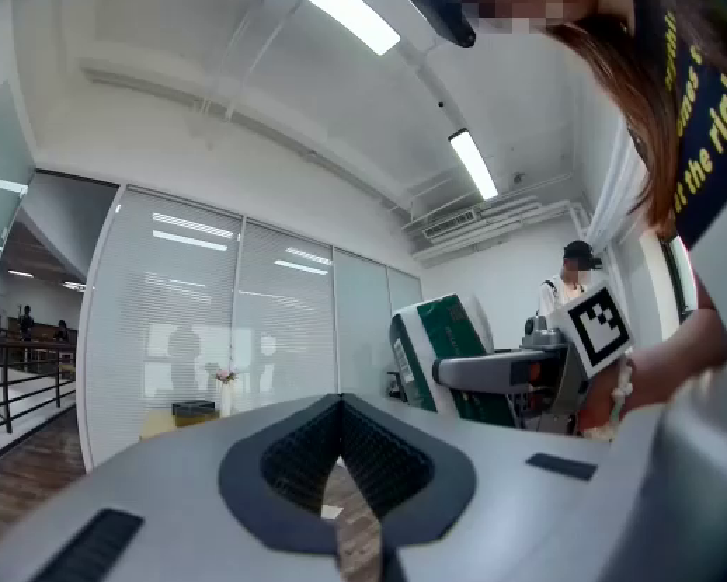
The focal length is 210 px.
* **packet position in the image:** (441,348)
